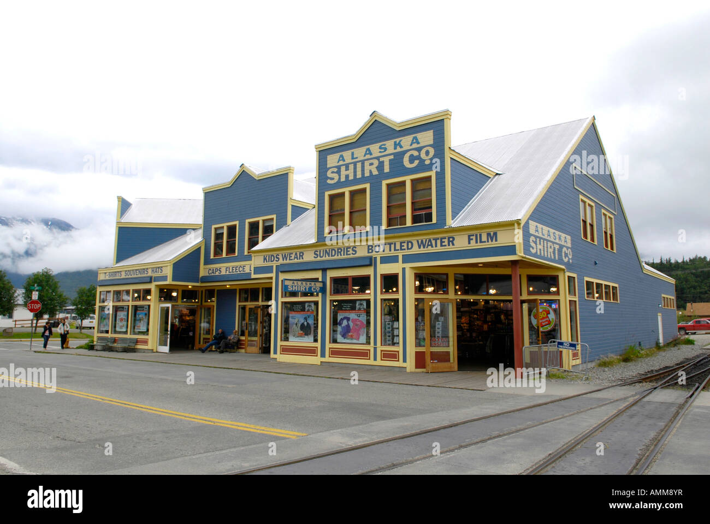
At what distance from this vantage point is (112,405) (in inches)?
436

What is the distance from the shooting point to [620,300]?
26.3 metres

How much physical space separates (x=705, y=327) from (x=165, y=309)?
60.5m

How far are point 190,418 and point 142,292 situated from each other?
2185cm

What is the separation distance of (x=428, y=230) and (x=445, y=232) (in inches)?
29.0

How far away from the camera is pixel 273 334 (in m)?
23.3

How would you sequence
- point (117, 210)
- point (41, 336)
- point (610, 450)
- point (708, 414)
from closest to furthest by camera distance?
point (610, 450), point (708, 414), point (117, 210), point (41, 336)

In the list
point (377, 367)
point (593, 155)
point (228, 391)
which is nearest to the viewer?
point (228, 391)

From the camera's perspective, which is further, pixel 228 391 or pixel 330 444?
pixel 228 391

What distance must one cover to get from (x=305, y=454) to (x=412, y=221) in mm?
12698

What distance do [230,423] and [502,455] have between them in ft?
16.3

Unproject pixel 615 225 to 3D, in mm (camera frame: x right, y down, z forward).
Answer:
(14010, -1951, 26891)

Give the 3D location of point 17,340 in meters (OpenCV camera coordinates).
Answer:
(-29.03, 6.79, 43.09)

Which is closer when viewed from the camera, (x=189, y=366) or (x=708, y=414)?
(x=708, y=414)

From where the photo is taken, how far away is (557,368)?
16969mm

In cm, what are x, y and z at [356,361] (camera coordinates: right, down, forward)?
(7, 385, 1942)

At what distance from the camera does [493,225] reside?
1605 centimetres

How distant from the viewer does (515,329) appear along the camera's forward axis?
15.7m

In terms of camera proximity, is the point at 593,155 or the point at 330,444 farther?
the point at 593,155

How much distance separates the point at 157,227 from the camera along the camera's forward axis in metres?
33.5

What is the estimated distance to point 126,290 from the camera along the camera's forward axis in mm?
30500

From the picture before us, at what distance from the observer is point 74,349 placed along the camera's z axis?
32000 mm
